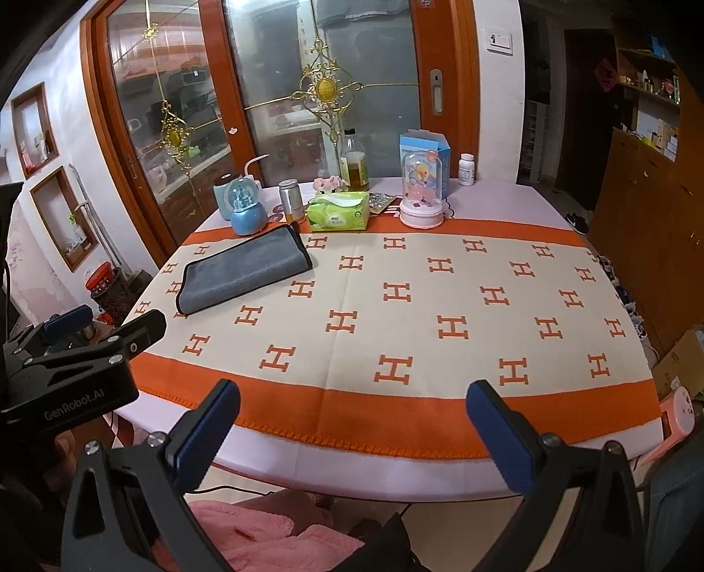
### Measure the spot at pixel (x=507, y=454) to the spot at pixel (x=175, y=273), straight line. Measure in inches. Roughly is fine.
30 in

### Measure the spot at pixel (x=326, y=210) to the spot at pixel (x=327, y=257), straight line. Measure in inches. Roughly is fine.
5 in

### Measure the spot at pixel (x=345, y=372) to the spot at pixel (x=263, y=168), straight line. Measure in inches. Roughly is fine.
35 in

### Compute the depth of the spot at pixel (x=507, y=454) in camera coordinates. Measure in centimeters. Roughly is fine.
7 cm

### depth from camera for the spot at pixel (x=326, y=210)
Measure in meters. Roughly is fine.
0.58 m

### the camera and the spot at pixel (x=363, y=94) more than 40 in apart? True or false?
false

